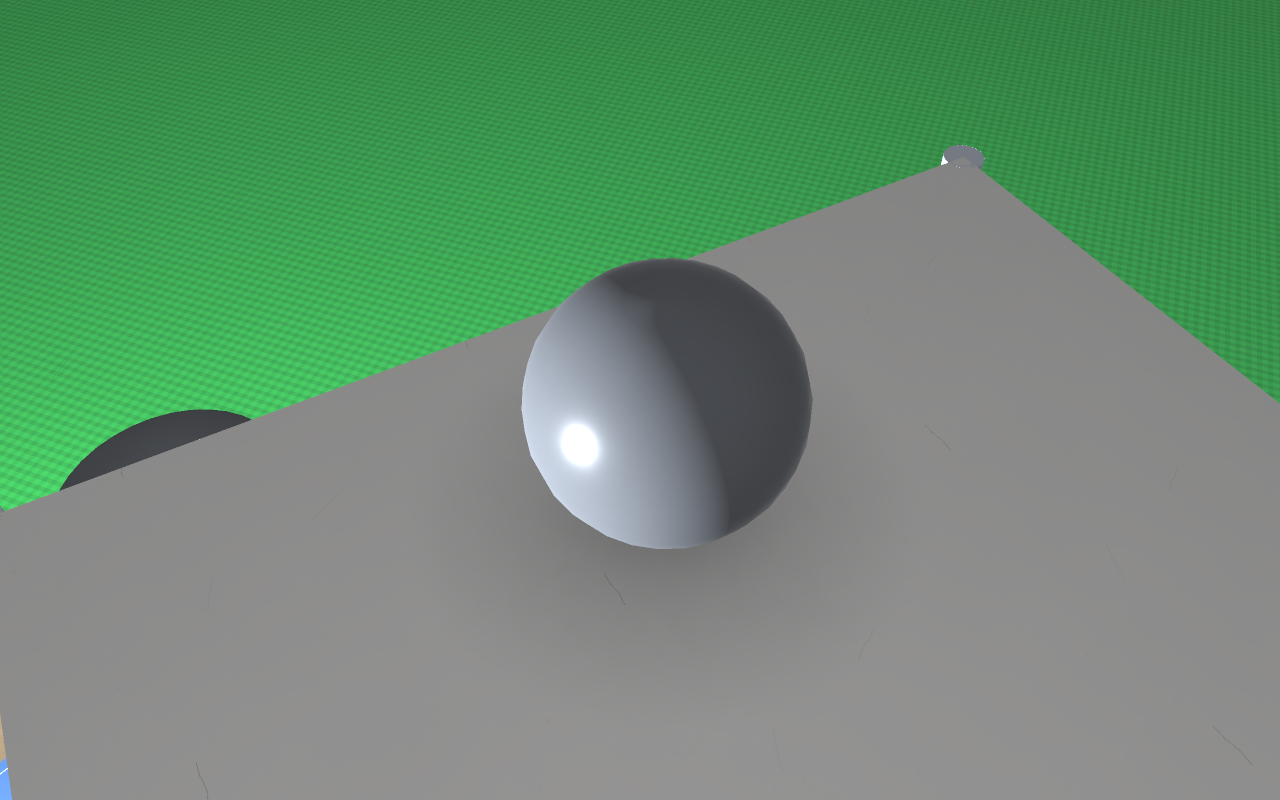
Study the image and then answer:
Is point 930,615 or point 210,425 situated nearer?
point 930,615

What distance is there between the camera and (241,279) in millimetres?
1144

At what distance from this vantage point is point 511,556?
0.255 meters

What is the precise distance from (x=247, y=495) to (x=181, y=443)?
2.567ft

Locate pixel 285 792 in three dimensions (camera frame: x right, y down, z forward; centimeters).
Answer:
(-7.3, 8.1, 21.7)

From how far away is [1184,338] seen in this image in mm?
302

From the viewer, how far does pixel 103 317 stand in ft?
3.629

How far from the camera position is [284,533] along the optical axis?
0.260 meters

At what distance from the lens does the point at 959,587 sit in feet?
0.812

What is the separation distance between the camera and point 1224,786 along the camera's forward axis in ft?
0.706

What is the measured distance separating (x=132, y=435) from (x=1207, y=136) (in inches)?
50.27

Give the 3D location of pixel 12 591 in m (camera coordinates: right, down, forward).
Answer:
(-0.150, 0.046, 0.250)

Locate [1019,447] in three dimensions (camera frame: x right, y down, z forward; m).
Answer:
(0.100, 0.013, 0.276)

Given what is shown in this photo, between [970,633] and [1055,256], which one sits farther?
[1055,256]

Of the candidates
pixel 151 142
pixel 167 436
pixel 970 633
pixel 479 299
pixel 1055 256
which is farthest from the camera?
pixel 151 142

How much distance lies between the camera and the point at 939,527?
25.9 cm

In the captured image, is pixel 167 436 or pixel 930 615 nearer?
pixel 930 615

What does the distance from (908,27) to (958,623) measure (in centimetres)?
141.0

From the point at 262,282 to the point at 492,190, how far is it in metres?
0.285

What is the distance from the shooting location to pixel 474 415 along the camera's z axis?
0.285 meters

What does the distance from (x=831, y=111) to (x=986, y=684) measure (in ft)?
3.974

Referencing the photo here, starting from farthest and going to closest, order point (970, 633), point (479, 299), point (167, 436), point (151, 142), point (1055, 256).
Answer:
point (151, 142), point (479, 299), point (167, 436), point (1055, 256), point (970, 633)

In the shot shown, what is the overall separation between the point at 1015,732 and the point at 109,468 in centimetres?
92.4
